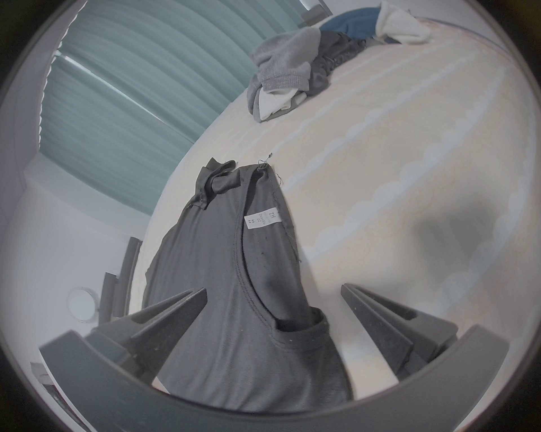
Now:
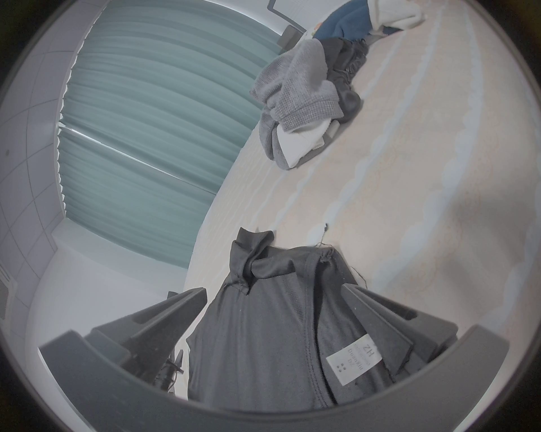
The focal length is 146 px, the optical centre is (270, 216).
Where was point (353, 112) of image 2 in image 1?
[319, 89]
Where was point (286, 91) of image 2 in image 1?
[272, 62]
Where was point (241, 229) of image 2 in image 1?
[212, 158]
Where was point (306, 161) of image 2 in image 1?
[274, 117]
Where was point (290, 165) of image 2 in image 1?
[261, 118]
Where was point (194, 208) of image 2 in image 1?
[170, 154]
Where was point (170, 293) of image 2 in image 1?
[132, 239]
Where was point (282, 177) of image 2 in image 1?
[254, 128]
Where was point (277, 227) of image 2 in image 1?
[239, 160]
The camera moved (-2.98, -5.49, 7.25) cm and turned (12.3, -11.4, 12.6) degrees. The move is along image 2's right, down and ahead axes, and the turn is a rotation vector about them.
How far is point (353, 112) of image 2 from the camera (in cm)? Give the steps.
In image 1: (319, 89)
Lens distortion: too large to triangulate
Estimated depth ≈ 15.1 cm
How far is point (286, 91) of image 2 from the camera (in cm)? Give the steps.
In image 1: (272, 62)
Lens distortion: too large to triangulate
Estimated depth ≈ 15.3 cm
